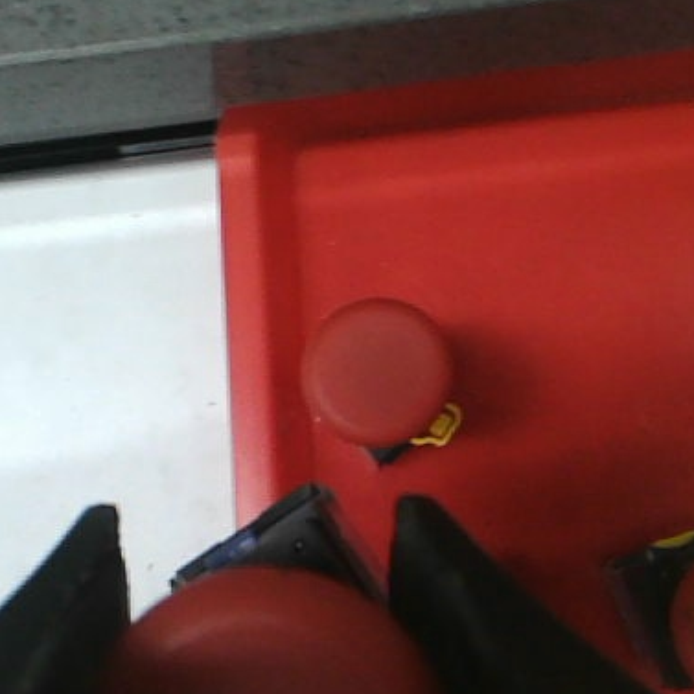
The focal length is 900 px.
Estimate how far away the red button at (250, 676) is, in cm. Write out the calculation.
Real size ≈ 3.2 cm
Edges: (107, 676), (433, 676)
Size in the image = 433 - 107 = 326 px
Depth = focal length * real size / size in the image = 900 * 3.2 / 326 = 8.8 cm
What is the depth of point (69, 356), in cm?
31.8
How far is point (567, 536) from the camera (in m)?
0.281
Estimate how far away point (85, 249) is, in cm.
32.6
